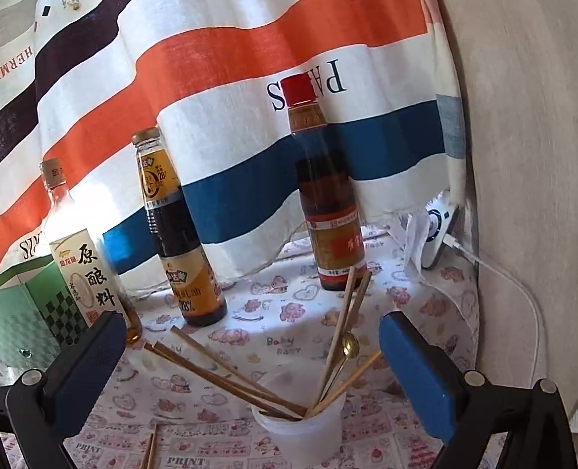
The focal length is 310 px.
1. Which of the spot at pixel (396, 67) and the spot at pixel (434, 390) is at the greater distance from the camera? Use a full sentence.
In this photo, of the spot at pixel (396, 67) and the spot at pixel (434, 390), the more distant one is the spot at pixel (396, 67).
2. How far is the spot at pixel (404, 73) to the spot at pixel (477, 228)? Use a full sentence.
A straight line from the spot at pixel (404, 73) to the spot at pixel (477, 228) would be 19.1 centimeters long.
3. Which is closer: the spot at pixel (58, 369), the spot at pixel (327, 137)? Use a full sentence.
Of the two, the spot at pixel (58, 369) and the spot at pixel (327, 137), the one nearest the camera is the spot at pixel (58, 369).
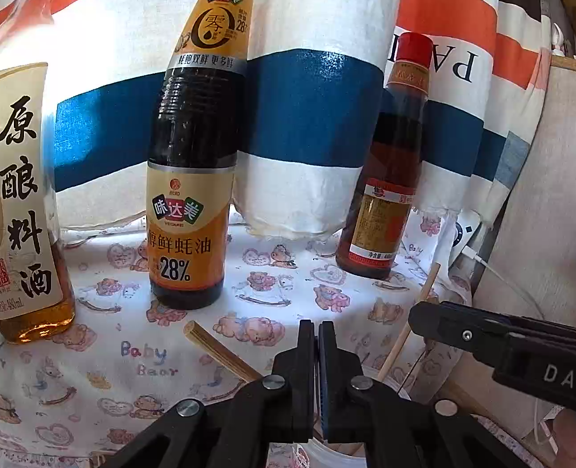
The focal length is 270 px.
4. Which of the spot at pixel (499, 87) and the spot at pixel (285, 54) is at the greater distance from the camera? Use a full sentence.
In this photo, of the spot at pixel (499, 87) and the spot at pixel (285, 54), the more distant one is the spot at pixel (499, 87).
5. How far is the spot at pixel (299, 228) to the spot at pixel (278, 445)? Use a full sentence.
A straight line from the spot at pixel (299, 228) to the spot at pixel (278, 445) would be 21.9 centimeters long.
6. Which is closer: the spot at pixel (278, 445), the spot at pixel (175, 272)? Use a full sentence.
Of the two, the spot at pixel (278, 445) and the spot at pixel (175, 272), the one nearest the camera is the spot at pixel (175, 272).
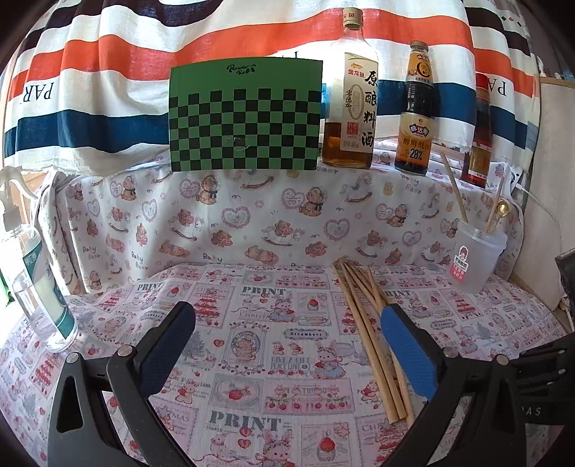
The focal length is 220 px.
7. Which of the spot at pixel (140, 300) and the spot at pixel (236, 98) is at the greater distance from the camera? Use a full sentence.
In this photo, of the spot at pixel (140, 300) and the spot at pixel (236, 98), the more distant one is the spot at pixel (140, 300).
8. How far is the spot at pixel (355, 67) to the spot at pixel (236, 98)? Use a full sentence.
A straight line from the spot at pixel (355, 67) to the spot at pixel (236, 98) would be 15.6 centimeters long.
9. Which is closer: the spot at pixel (395, 201), the spot at pixel (358, 115)? Use a full sentence.
Of the two, the spot at pixel (395, 201) and the spot at pixel (358, 115), the one nearest the camera is the spot at pixel (358, 115).
